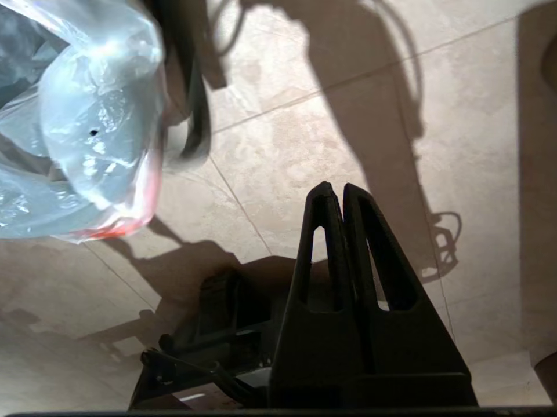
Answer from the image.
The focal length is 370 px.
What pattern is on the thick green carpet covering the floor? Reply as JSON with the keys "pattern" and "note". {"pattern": null, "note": "There is no green carpet; the floor is covered in beige tiles."}
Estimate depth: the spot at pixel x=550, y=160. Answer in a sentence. Its depth is about 60.8 cm.
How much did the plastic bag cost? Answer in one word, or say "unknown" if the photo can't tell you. Unknown
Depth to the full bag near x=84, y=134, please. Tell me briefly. 28.5 cm from the camera.
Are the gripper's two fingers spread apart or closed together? Closed together
